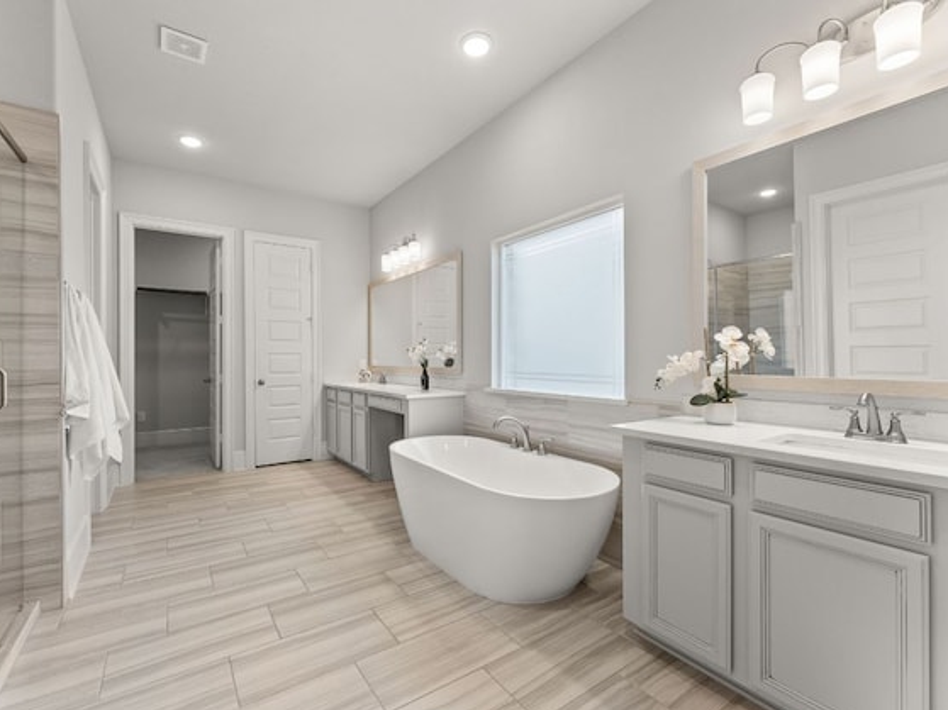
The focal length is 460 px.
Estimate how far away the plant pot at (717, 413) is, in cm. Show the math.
Opposite edges: (702, 414), (737, 413)
Actual size ≈ 13.6 cm
Apparent size = √((737 - 702)² + (414 - 413)²) = 35 px
Depth = focal length × actual size / apparent size = 460 × 13.6 / 35 = 178.7 cm
